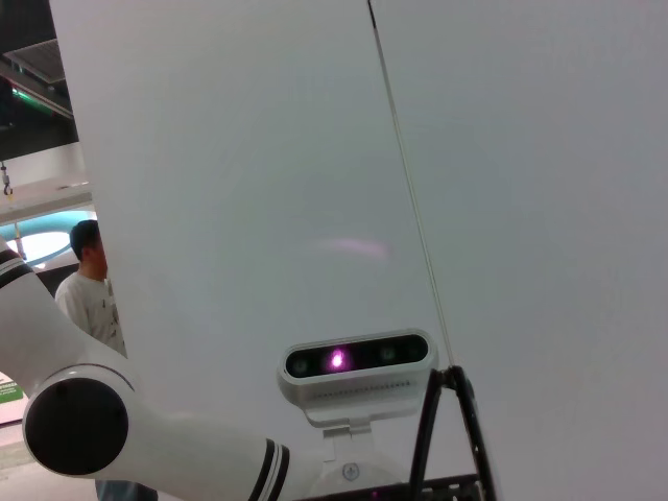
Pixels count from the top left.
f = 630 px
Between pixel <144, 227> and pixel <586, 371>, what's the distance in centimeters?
56.9

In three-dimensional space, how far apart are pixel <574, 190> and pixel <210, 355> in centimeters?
48.8

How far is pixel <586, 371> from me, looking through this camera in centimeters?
75.0

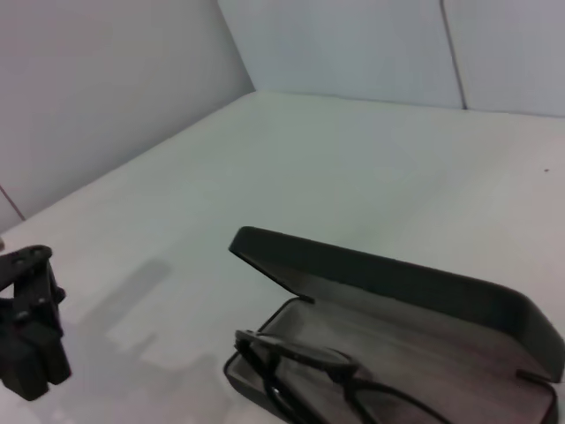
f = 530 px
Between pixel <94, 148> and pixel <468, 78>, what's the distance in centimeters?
50.6

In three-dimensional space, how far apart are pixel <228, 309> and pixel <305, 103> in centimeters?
37.9

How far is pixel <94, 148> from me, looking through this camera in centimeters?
74.5

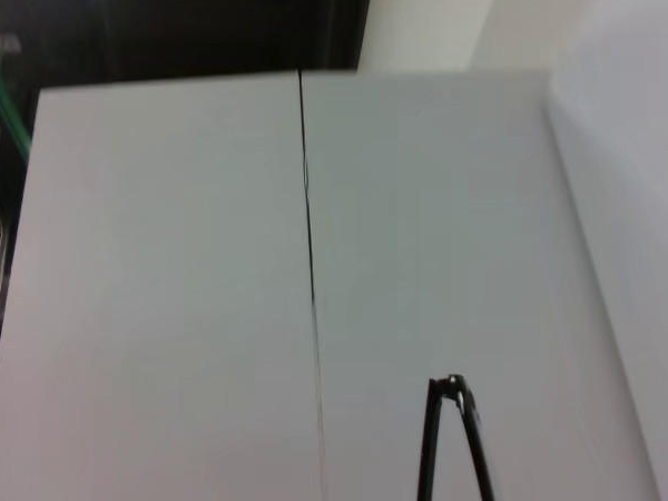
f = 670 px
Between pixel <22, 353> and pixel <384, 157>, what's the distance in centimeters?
56.3

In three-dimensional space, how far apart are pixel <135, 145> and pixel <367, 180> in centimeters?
35.0

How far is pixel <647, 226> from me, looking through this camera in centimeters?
81.9

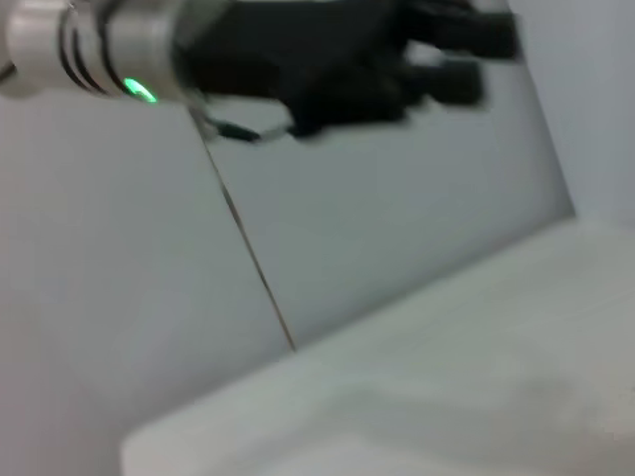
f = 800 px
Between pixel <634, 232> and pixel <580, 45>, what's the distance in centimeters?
20.4

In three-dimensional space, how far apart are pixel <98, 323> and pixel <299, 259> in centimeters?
24.2

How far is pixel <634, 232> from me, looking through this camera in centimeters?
85.3

